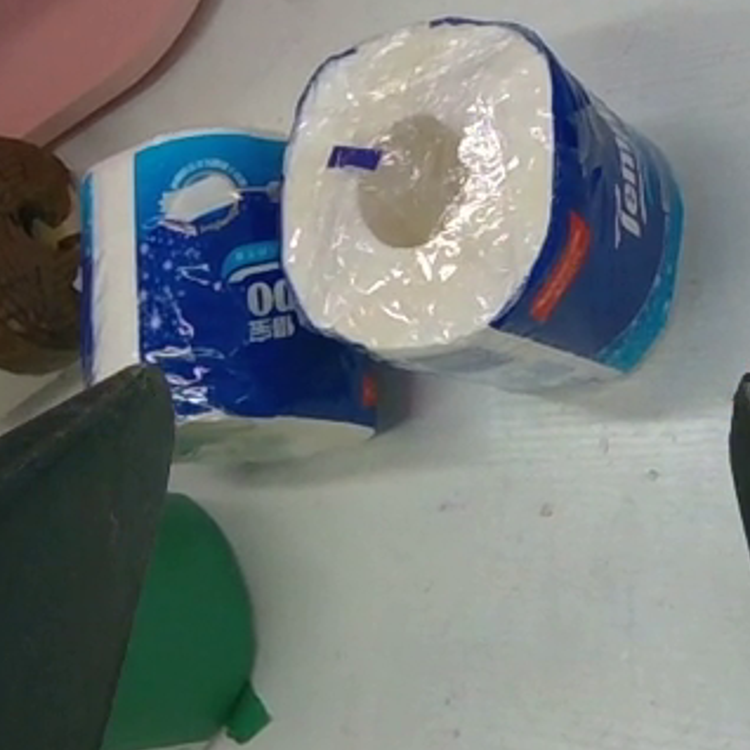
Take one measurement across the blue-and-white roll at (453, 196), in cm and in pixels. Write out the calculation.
Physical size ~ 13.7 cm
Edges: (285, 168), (681, 234)
Size in the image = sqrt((681 - 285)**2 + (234 - 168)**2) = 401 px
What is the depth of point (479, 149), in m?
0.297
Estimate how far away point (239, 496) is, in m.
0.455
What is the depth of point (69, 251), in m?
0.486
